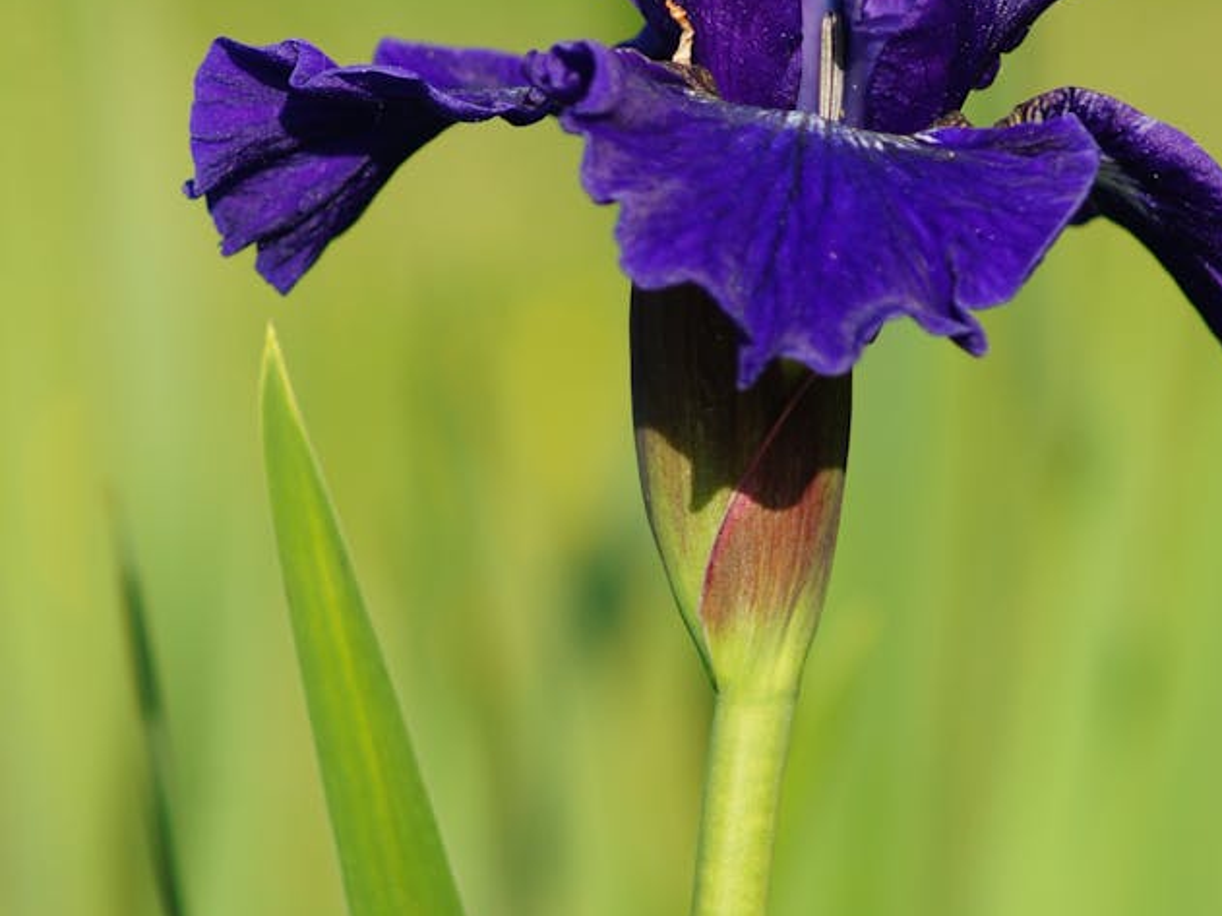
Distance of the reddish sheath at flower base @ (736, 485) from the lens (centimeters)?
The reddish sheath at flower base @ (736, 485) sits about 29.2 centimeters away.
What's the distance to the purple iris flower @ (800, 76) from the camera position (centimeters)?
Roughly 31.6 centimeters.
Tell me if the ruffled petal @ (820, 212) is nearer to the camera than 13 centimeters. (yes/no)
no
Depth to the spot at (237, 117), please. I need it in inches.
Close to 12.1 inches.
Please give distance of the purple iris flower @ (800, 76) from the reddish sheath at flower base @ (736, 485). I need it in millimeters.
Close to 40 millimeters.
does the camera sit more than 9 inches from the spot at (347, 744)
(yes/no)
yes
